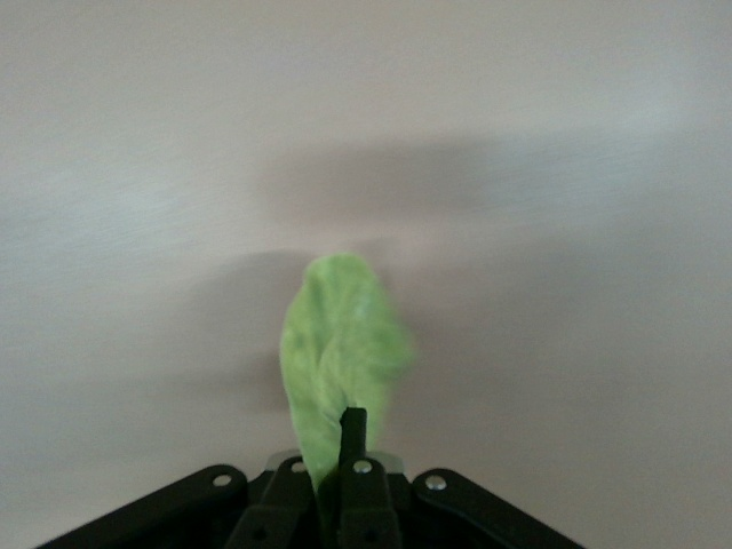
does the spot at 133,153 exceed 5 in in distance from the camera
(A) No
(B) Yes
B

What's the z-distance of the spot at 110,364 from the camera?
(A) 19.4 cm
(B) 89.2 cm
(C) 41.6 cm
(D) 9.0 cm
A

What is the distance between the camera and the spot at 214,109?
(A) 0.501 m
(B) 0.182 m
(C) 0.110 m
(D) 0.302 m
B

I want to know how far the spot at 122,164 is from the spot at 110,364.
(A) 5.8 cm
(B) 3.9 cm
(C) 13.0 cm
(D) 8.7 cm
D

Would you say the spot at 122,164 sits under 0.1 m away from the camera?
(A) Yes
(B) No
B

